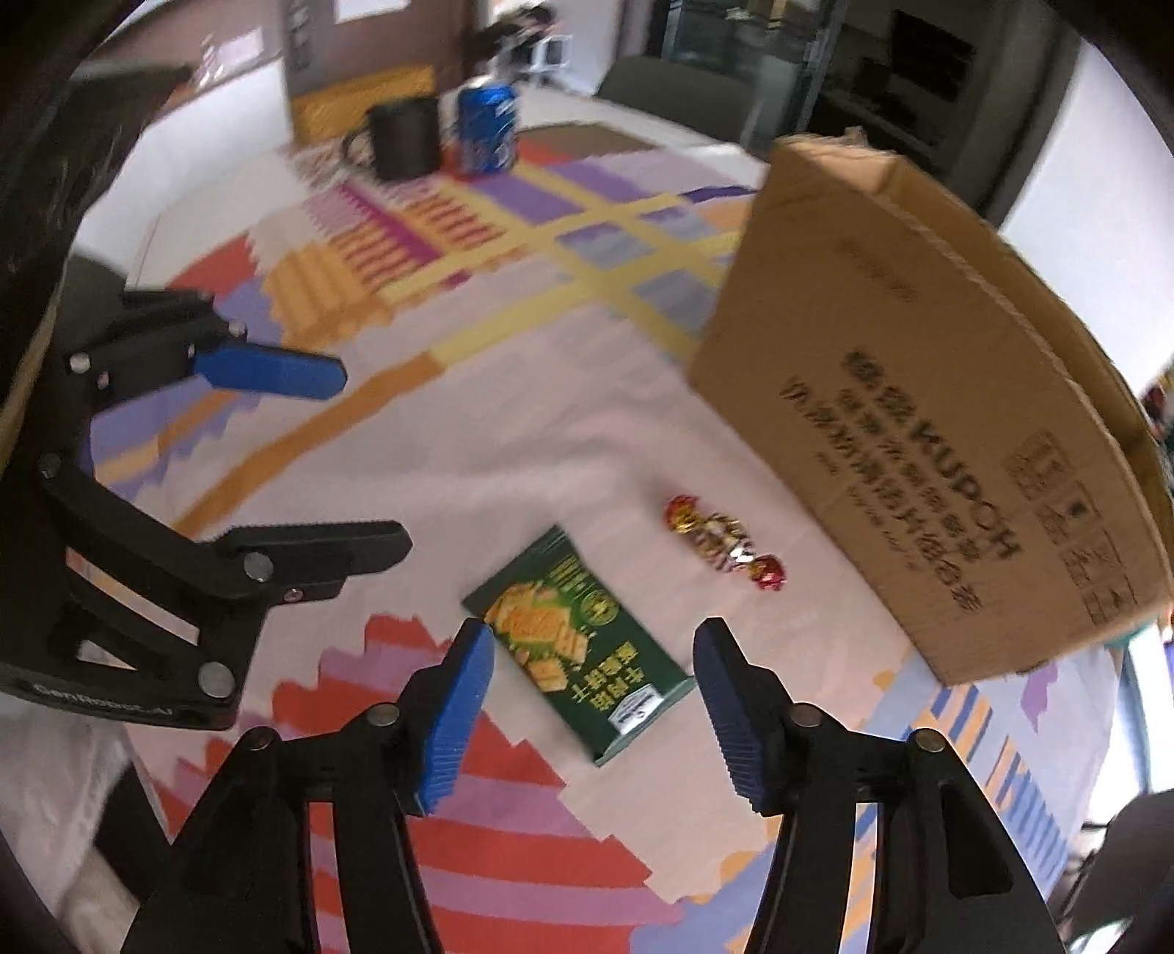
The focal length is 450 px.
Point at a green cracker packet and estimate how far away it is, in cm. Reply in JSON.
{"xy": [580, 647], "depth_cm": 16.6}
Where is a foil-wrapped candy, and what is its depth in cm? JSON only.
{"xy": [719, 538], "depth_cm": 18.5}
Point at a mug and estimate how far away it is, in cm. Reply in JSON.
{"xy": [413, 137], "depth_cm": 32.3}
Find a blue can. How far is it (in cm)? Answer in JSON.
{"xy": [495, 127], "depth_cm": 31.6}
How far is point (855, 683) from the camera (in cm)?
17.7
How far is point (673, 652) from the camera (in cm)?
17.9
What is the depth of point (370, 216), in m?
0.324
